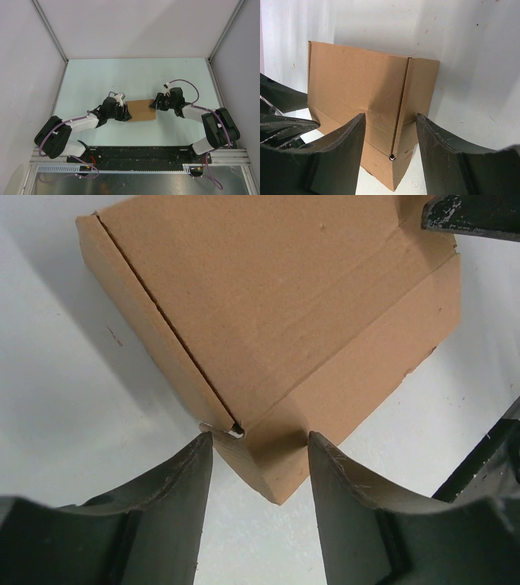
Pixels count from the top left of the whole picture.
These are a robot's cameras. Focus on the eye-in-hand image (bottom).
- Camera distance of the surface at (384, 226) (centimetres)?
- around 16.1cm
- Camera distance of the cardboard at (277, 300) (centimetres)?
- around 13.3cm
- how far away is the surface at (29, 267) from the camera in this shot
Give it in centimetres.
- around 13.2cm
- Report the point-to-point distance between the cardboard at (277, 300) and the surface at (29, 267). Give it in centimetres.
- around 10.5cm
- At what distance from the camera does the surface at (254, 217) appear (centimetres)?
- around 12.6cm
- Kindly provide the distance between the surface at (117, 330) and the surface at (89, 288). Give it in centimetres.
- around 2.2cm
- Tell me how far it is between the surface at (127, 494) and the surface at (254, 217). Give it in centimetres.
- around 11.0cm
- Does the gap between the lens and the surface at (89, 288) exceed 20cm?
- no
